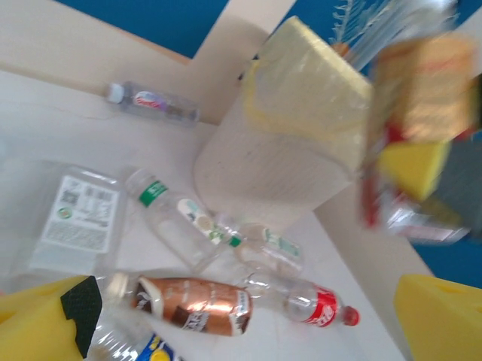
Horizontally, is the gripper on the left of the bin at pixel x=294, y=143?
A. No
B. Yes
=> B
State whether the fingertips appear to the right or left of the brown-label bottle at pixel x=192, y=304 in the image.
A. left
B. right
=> B
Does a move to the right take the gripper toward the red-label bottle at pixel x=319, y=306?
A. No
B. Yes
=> B
